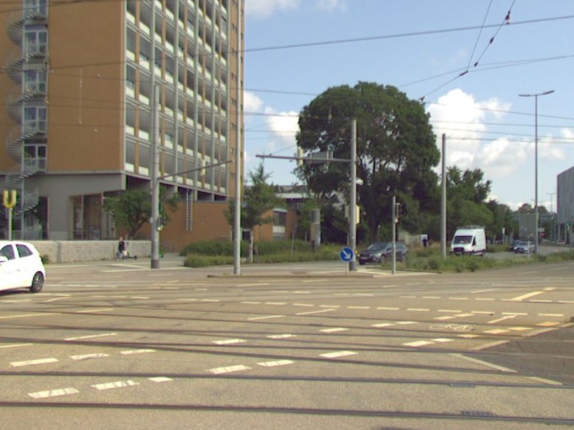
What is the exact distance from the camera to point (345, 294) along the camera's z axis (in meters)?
18.8

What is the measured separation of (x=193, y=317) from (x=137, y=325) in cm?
139

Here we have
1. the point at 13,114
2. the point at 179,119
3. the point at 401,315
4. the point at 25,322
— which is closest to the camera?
the point at 25,322

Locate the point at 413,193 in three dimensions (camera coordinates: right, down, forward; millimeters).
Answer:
(14076, -2279, 74674)

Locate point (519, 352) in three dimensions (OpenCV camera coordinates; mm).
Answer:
(3221, 1858, 9208)

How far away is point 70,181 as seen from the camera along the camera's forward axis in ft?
212

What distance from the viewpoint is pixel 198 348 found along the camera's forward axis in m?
9.60

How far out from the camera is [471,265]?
33.5 meters

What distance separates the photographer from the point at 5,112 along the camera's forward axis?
65.7 meters

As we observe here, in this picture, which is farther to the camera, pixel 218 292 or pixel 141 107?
pixel 141 107

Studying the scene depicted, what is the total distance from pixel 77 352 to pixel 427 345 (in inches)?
200

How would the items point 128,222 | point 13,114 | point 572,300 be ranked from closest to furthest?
point 572,300 < point 128,222 < point 13,114

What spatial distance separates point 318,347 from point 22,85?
62.8m

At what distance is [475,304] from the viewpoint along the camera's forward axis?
16.1m

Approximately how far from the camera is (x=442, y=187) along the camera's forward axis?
251 ft

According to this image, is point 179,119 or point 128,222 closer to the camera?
point 128,222

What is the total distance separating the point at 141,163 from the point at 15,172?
467 inches

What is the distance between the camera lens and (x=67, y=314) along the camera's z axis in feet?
46.4

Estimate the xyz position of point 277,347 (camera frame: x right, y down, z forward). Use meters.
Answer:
(-0.13, 1.86, 9.67)

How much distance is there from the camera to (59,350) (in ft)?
31.0

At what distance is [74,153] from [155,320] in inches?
2149

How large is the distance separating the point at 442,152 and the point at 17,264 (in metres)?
62.9

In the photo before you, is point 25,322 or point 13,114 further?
point 13,114
